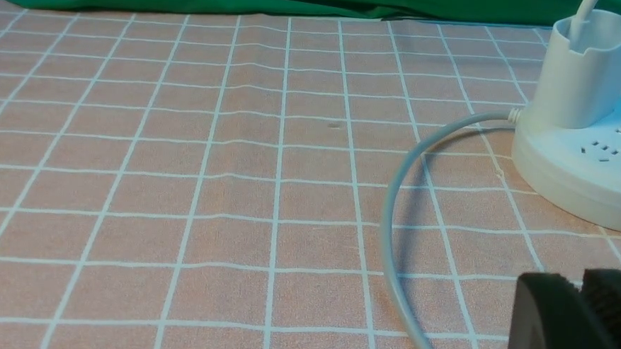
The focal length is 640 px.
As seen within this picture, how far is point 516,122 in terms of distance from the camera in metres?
0.430

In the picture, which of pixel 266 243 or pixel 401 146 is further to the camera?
pixel 401 146

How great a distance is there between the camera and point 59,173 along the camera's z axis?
0.389 meters

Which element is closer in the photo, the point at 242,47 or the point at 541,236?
the point at 541,236

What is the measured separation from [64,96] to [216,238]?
7.79 inches

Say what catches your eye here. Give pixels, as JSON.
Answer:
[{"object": "lamp cord", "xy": [388, 237]}]

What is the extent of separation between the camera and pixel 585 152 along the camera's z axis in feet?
1.241

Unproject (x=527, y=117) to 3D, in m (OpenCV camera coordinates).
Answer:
(0.143, -0.037, 0.417)

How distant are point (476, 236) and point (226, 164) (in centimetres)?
15.9

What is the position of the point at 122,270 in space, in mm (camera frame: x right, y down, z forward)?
(-94, 48, 324)

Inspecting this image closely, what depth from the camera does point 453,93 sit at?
0.501 metres

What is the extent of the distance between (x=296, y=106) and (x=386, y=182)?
111 mm

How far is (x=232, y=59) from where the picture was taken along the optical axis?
532mm

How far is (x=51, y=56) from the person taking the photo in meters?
0.519

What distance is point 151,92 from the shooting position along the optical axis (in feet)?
1.568

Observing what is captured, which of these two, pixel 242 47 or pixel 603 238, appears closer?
pixel 603 238

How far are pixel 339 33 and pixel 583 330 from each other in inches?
20.28

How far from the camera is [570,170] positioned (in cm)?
37.0
